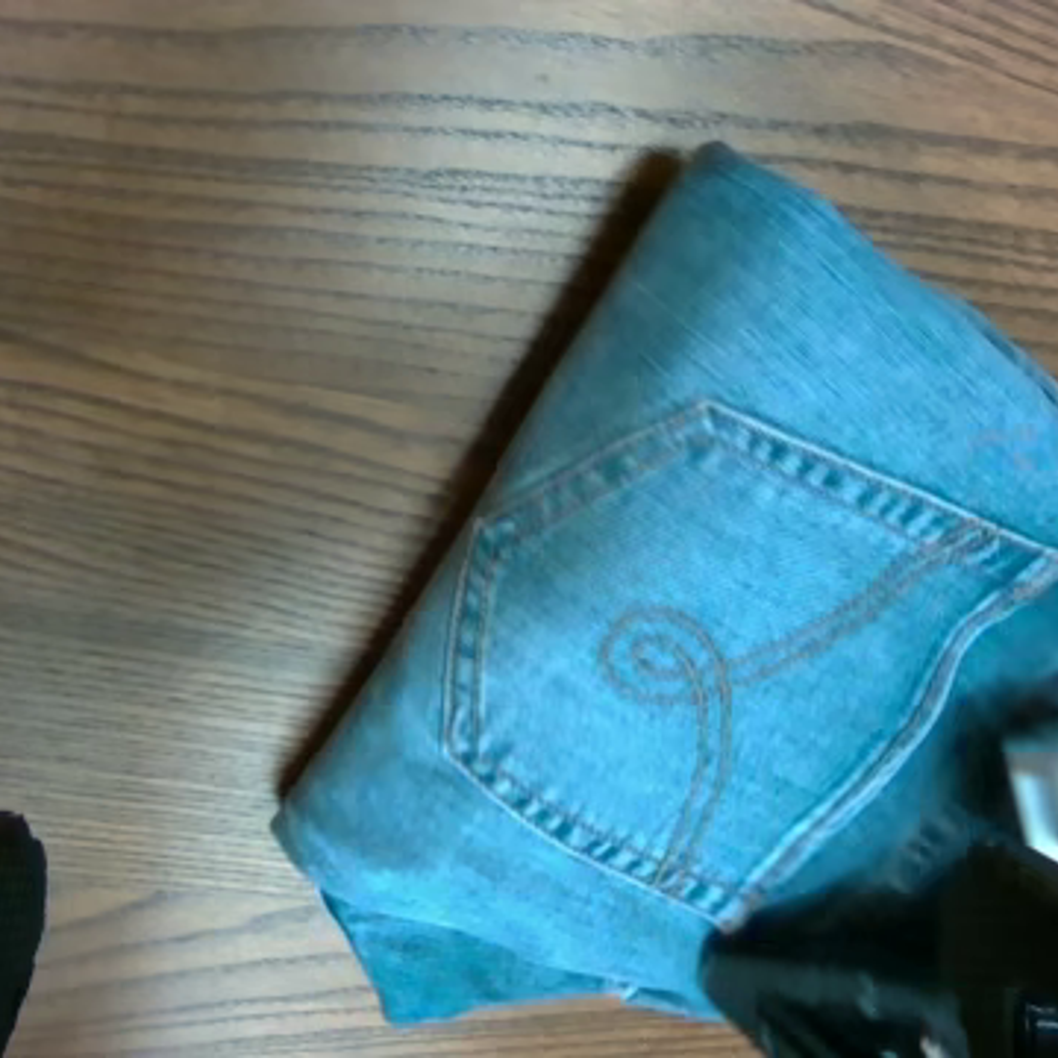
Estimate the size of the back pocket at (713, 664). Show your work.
Real span ≈ 12.0 cm
Endpoints: (617, 870), (816, 447)
Span in pixels = √((816 - 617)² + (870 - 447)²) = 467 px
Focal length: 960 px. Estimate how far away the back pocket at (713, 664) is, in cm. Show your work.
Depth = focal length × real span / span in pixels = 960 × 12.0 / 467 = 24.7 cm
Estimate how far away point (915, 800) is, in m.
0.263
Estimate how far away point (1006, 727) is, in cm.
25.5
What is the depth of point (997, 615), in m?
0.244
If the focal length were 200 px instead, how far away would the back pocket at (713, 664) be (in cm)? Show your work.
Depth = focal length × real span / span in pixels = 200 × 12.0 / 467 = 5.1 cm
